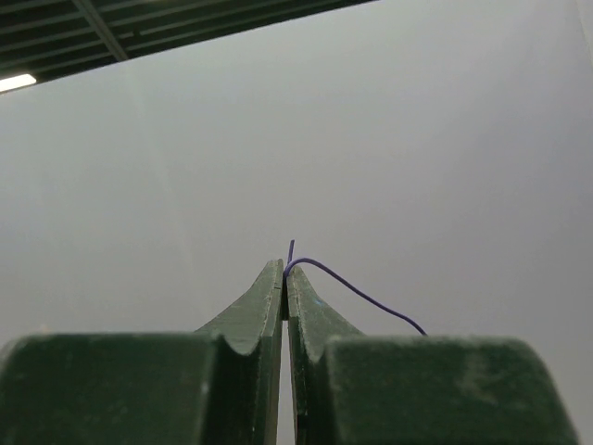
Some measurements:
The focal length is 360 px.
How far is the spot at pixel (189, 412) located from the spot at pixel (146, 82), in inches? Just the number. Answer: 25
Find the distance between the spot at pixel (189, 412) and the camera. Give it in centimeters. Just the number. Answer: 3
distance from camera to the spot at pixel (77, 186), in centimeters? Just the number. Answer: 56
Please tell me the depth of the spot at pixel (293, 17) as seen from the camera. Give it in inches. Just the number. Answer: 110
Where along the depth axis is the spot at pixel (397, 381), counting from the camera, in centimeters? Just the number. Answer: 3
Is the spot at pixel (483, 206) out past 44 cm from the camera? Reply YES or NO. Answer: YES
